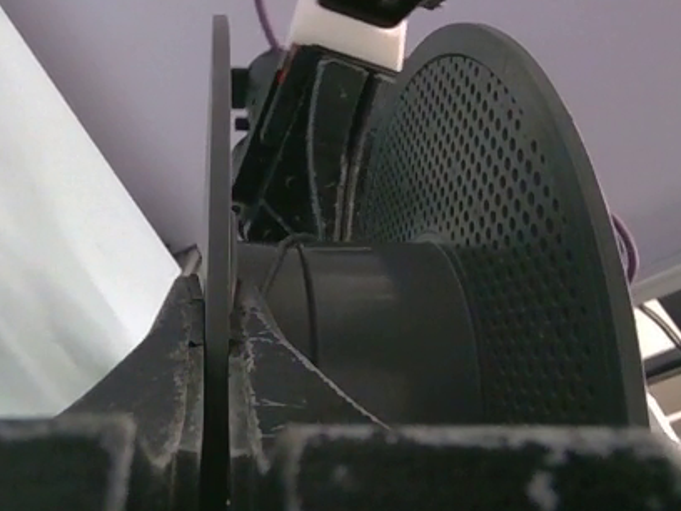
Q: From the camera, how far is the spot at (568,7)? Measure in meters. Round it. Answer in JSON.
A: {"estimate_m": 0.79}
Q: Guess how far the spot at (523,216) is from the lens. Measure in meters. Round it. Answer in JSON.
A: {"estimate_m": 0.15}
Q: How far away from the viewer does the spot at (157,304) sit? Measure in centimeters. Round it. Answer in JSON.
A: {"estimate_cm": 79}
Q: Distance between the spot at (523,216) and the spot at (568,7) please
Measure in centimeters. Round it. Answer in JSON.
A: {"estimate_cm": 71}
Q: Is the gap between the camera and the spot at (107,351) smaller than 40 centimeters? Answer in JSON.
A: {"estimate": false}
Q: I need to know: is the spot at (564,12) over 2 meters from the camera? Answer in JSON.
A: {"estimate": false}
